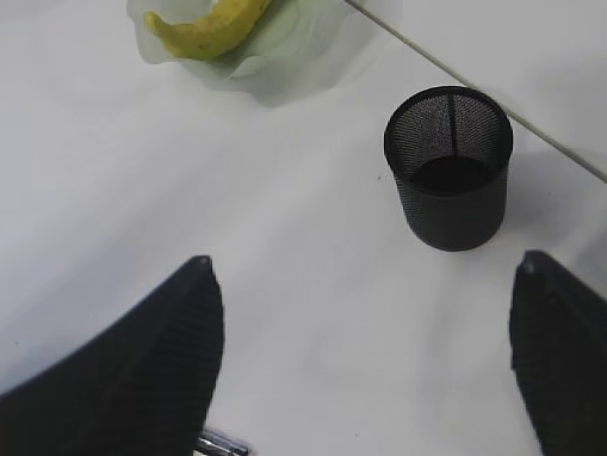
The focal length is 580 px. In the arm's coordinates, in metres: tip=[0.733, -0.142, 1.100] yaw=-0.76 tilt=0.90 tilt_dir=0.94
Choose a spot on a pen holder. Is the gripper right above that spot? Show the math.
Pen holder: at (448, 183)
Where the gripper would land: (429, 388)
Gap right in the image: about 0.026 m
Gap up in the image: about 0.151 m
Image right, in the arm's axes = (cos(yaw), sin(yaw)) = (cos(-0.76), sin(-0.76)) = (0.725, -0.689)
Image up, in the arm's axes = (-sin(yaw), cos(yaw)) = (0.689, 0.725)
Move = gap right * image right + gap up * image up = 0.026 * (0.725, -0.689) + 0.151 * (0.689, 0.725) = (0.123, 0.092) m
Goal = tip + move = (0.733, -0.142) + (0.123, 0.092) = (0.856, -0.050) m
Length of the move = sqrt(0.123^2 + 0.092^2) = 0.154 m
Lined up (within 0.02 m)? 0.154 >= 0.02, so no
